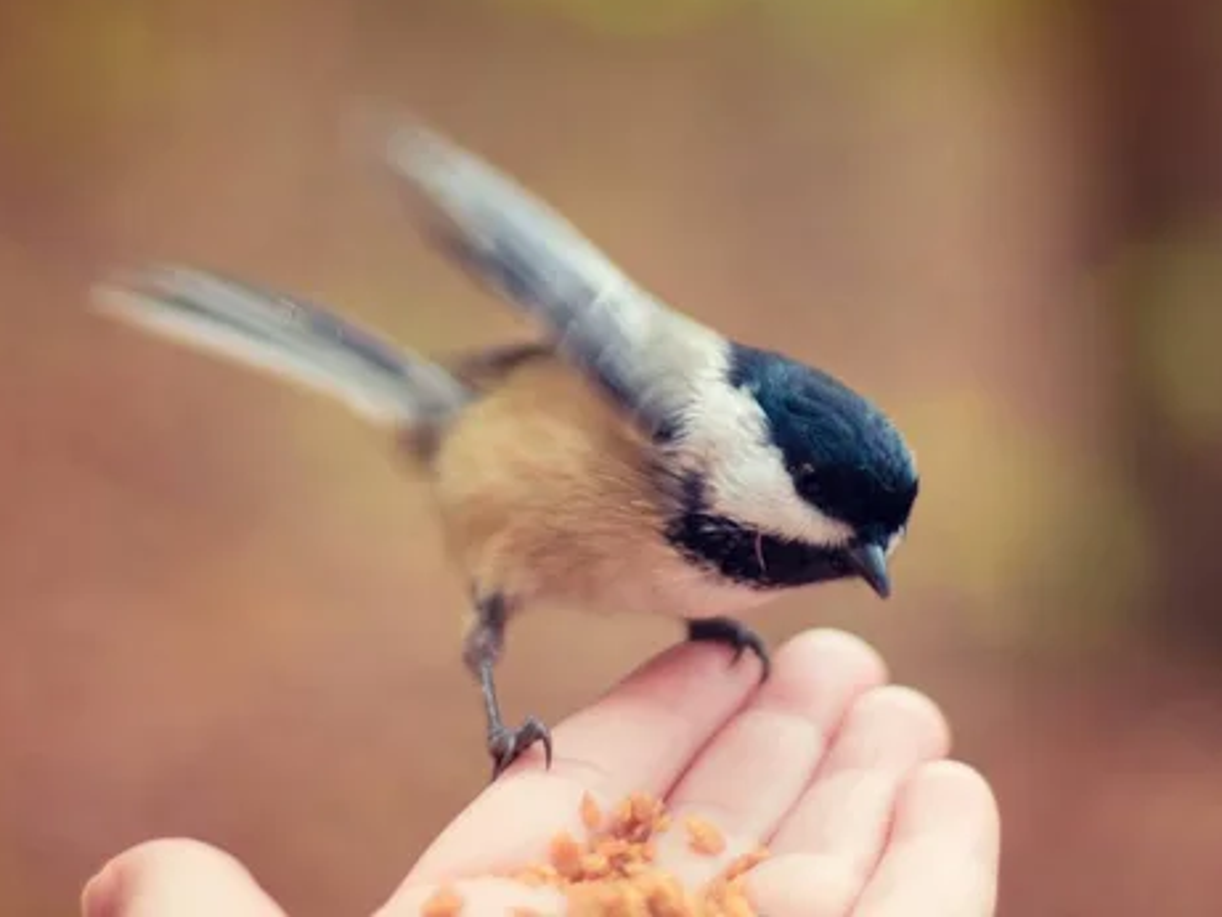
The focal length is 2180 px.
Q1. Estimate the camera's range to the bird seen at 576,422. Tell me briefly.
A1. The depth of the bird seen at 576,422 is 320mm.

